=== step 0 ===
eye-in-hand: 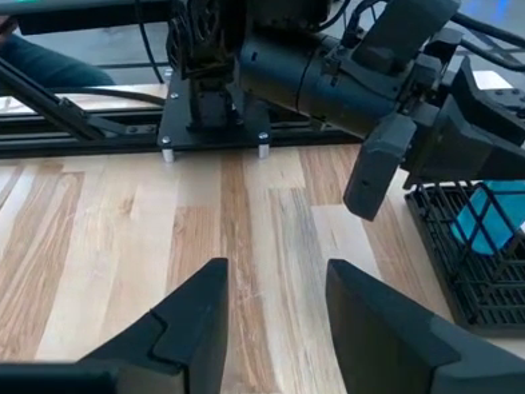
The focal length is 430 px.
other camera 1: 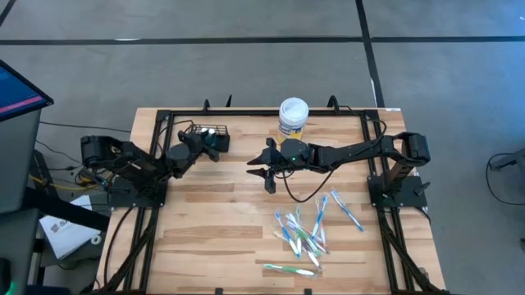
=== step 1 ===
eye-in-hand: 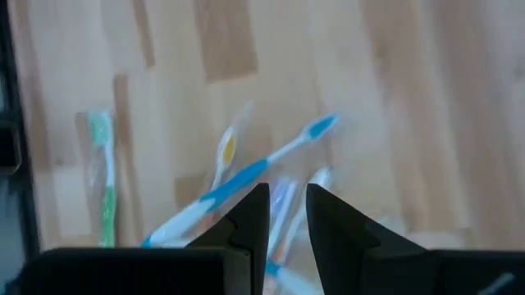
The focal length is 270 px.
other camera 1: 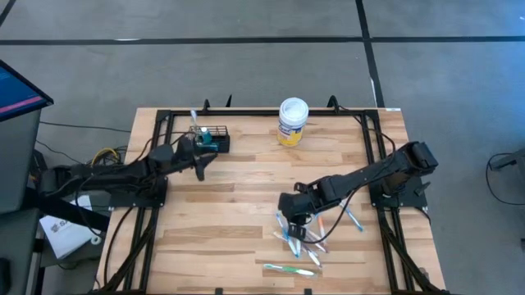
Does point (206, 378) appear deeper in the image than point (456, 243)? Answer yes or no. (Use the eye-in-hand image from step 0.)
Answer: no
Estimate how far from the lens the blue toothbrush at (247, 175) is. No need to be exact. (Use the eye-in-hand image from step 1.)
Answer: approximately 21 centimeters
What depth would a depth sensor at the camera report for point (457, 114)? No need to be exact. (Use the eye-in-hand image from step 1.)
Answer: approximately 19 centimeters
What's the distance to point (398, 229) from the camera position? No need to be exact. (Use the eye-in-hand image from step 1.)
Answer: approximately 19 centimeters
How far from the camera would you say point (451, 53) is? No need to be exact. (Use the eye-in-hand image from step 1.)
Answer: approximately 19 centimeters
